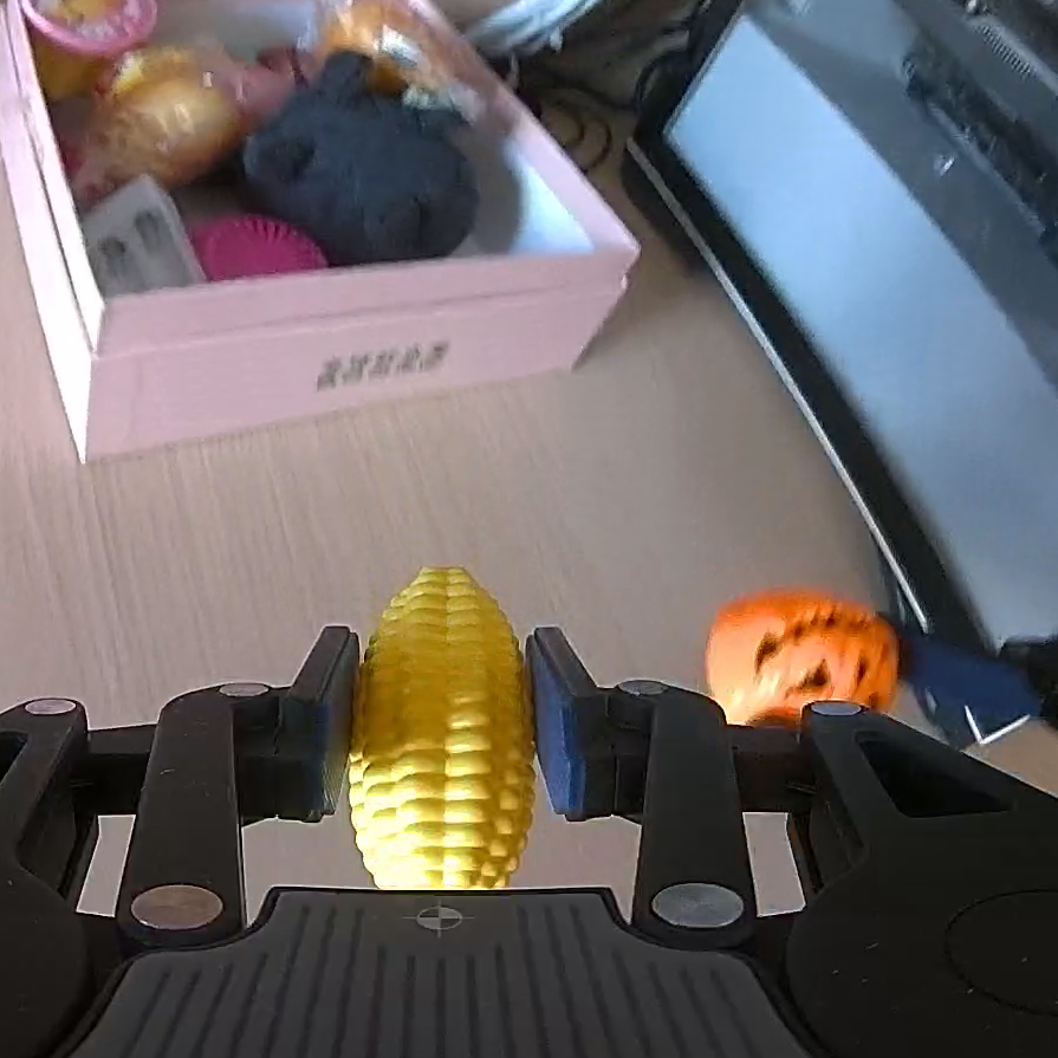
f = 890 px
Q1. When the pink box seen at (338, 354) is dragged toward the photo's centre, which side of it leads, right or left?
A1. Right.

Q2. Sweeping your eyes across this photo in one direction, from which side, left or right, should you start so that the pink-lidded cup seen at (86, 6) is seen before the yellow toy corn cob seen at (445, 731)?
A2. Left.

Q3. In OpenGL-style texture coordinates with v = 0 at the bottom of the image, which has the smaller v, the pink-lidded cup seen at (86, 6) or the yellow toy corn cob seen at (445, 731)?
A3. The yellow toy corn cob.

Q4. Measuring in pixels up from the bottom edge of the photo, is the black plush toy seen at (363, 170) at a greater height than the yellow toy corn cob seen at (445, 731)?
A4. Yes.

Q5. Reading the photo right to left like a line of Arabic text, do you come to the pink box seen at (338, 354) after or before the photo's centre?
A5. After.

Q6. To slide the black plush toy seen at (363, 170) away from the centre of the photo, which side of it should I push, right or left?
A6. Right.

